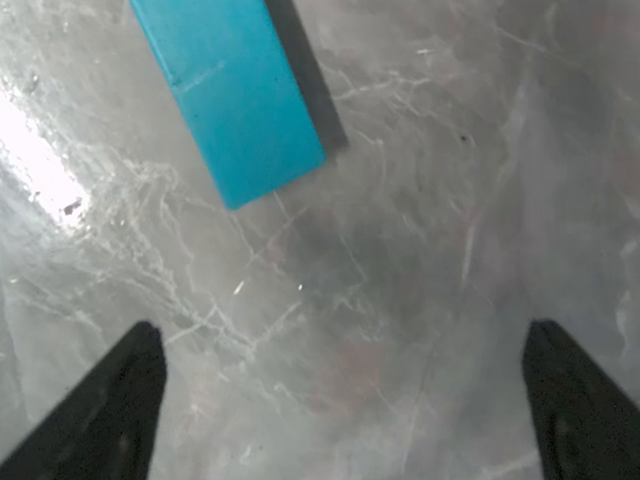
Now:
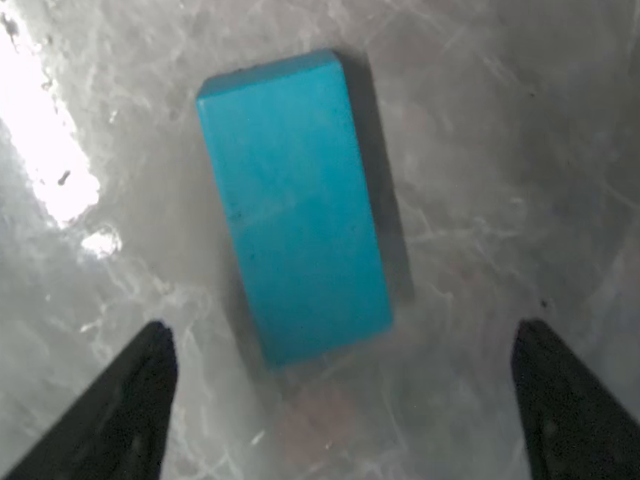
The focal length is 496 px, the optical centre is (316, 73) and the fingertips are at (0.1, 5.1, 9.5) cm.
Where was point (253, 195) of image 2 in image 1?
[187, 63]
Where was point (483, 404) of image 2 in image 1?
[427, 233]
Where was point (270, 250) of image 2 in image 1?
[209, 108]
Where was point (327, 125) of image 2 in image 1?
out of view
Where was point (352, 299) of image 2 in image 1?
[287, 143]
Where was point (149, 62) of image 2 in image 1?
out of view
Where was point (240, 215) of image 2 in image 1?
[179, 80]
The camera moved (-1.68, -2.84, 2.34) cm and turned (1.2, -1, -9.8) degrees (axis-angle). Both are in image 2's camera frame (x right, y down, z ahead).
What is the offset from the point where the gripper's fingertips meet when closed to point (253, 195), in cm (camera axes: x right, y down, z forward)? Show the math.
Match in image 1: (187, 63)
Lens distortion: small
Corrected for the turn = (187, 63) rotated by (-1.2, 1, 9.8) degrees = (199, 52)
Parallax in y = 52 - 195 = -143 px
Pixels from centre = 52 - 73 = -21 px
Depth = (focal length * move down - pixels from centre * move ahead) / parallax = (496 * (-2.84) - (-21) * 2.34) / (-143) = (-1408.64 - (-49.14)) / (-143) = -1359.5 / (-143) = 9.5 cm
Right of the camera = (x - centre x) * depth / focal length = (253 - 316) * 9.5 / 496 = -1.2 cm
Down from the camera = (y - centre y) * depth / focal length = (195 - 73) * 9.5 / 496 = 2.3 cm
From the fingertips = (right, down, depth) - fingertips = (-1.2, 2.3, 9.5) - (0.1, 5.1, 9.5) = (-1.3, -2.8, 0.0) cm
Between the fingers? no
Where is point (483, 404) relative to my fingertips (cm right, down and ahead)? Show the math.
Match in image 1: (427, 233)
Lens distortion: small
Corrected for the turn = (427, 233) rotated by (-1.2, 1, 9.8) degrees = (407, 263)
Parallax in y = 263 - 404 = -141 px
Pixels from centre = 263 - 73 = 190 px
Depth = (focal length * move down - pixels from centre * move ahead) / parallax = (496 * (-2.84) - 190 * 2.34) / (-141) = (-1408.64 - 444.6) / (-141) = -1853.24 / (-141) = 13.1 cm
Right of the camera ≈ 4.4 cm
Down from the camera ≈ 8.1 cm
From the fingertips = (right, down, depth) - fingertips = (4.4, 8.1, 13.1) - (0.1, 5.1, 9.5) = (4.3, 3.0, 3.6) cm
Between the fingers? no
